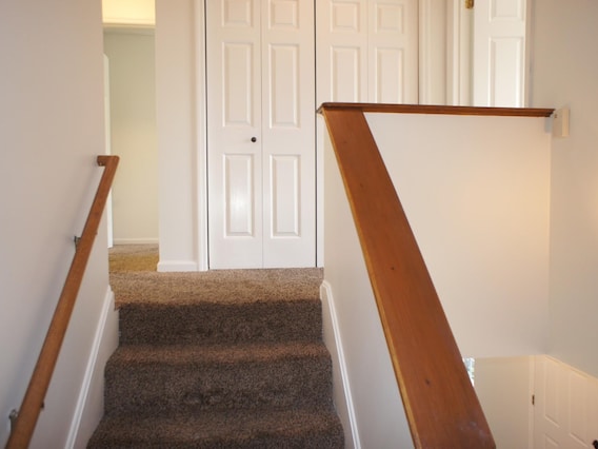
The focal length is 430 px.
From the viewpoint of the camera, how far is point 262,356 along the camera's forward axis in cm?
192

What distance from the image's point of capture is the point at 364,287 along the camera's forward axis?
4.69 ft

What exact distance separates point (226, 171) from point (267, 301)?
4.26 feet

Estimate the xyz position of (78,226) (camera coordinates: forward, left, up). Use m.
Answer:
(1.74, 0.89, -0.01)

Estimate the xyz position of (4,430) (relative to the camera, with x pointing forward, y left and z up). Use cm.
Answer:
(121, 83, -58)

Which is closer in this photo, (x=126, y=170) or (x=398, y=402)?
(x=398, y=402)

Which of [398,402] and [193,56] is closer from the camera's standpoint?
[398,402]

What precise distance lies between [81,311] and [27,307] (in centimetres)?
37

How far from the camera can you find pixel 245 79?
3117mm

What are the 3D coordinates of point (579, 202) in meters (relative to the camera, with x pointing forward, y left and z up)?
(1.93, -1.26, 0.10)

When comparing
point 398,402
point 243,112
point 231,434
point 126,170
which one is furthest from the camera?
point 126,170

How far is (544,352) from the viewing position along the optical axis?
2.15 meters

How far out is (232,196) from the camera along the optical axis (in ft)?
10.3

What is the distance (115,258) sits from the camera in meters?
3.75

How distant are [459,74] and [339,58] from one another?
0.87m

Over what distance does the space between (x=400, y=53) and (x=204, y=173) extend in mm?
1729

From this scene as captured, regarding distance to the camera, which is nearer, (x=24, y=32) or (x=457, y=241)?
(x=24, y=32)

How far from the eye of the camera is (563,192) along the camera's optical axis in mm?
2013

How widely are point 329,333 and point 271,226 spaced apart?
4.30 feet

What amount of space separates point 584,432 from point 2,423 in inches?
115

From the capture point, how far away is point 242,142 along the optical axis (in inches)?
123

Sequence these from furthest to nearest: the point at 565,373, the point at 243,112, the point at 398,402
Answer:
the point at 243,112 → the point at 565,373 → the point at 398,402

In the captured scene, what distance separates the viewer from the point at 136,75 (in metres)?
4.76
